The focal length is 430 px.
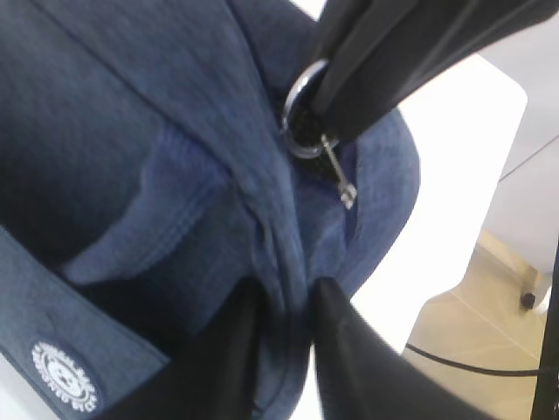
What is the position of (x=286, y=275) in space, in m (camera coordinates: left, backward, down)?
(-0.002, -0.104, 0.019)

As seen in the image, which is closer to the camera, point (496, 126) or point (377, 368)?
point (377, 368)

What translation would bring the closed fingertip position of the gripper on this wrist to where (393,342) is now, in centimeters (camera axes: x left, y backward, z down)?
(-8.5, -21.0, 8.0)

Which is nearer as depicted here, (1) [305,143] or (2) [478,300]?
(1) [305,143]

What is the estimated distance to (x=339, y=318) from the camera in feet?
0.292

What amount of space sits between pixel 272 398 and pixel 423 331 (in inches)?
51.08

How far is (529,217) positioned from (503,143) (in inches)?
42.58

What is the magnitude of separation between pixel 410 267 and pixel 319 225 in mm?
288

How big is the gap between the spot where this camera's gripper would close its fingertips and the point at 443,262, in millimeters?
313

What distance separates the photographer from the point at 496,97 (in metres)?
0.601

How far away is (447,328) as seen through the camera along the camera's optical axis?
1325 mm

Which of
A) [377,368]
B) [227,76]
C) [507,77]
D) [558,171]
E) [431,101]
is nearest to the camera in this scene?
[377,368]

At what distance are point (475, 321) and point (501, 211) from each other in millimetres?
378

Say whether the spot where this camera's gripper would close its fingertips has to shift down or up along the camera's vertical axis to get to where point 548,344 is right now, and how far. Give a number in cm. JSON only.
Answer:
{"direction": "down", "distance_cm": 11.1}

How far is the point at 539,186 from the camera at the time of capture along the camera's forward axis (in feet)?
4.438

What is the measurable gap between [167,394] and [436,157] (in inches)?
17.94

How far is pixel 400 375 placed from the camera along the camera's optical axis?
6.9 cm

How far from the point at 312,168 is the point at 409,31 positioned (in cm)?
4.3

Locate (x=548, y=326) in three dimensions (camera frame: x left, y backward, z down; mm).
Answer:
(-260, -420, 127)

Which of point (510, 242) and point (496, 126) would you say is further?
point (510, 242)

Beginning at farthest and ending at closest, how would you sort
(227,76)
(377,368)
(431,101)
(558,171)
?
1. (558,171)
2. (431,101)
3. (227,76)
4. (377,368)

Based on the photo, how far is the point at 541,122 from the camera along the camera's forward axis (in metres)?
1.157

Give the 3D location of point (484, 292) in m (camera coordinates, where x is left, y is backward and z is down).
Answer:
(-0.691, -1.464, 0.326)

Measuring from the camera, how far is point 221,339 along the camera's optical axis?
3.36 inches

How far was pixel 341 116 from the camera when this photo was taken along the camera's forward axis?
101 millimetres

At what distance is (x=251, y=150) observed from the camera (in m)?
0.105

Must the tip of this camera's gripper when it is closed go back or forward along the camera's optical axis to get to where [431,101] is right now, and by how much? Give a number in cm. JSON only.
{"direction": "forward", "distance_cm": 41.2}
